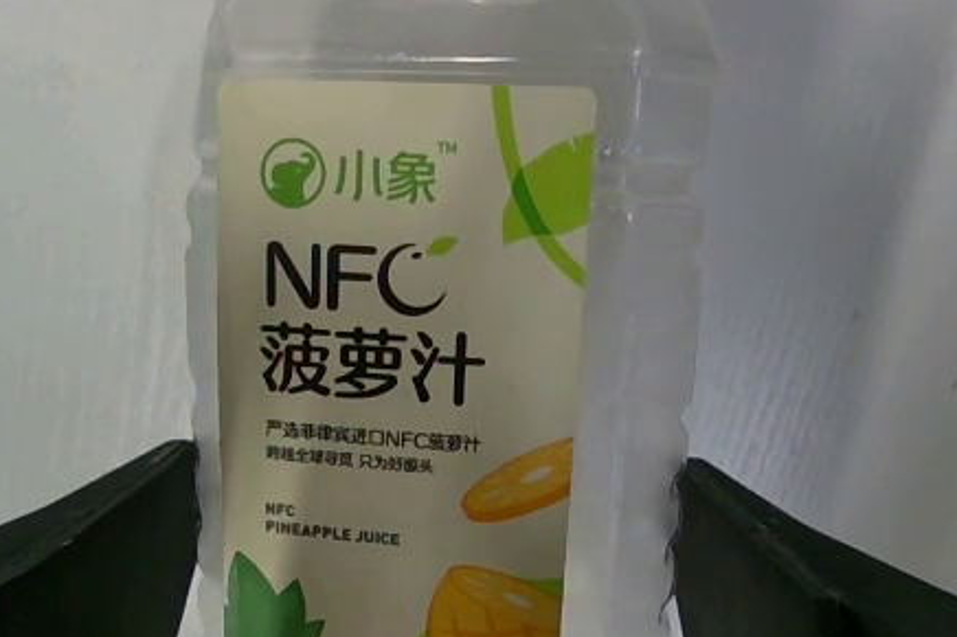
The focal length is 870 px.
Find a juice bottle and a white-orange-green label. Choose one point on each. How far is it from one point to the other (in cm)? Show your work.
Juice bottle: at (459, 75), depth ≈ 11.8 cm
White-orange-green label: at (407, 222), depth ≈ 11.7 cm
Difference in the image plane ≈ 2.2 cm
Depth difference = 11.8 - 11.7 = 0.1 cm
Straight-line distance = sqrt(difference in the image plane^2 + depth difference^2) = sqrt(2.2^2 + 0.1^2) = 2.2 cm
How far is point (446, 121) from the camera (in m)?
0.12
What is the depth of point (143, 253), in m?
0.20
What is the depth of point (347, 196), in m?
0.12
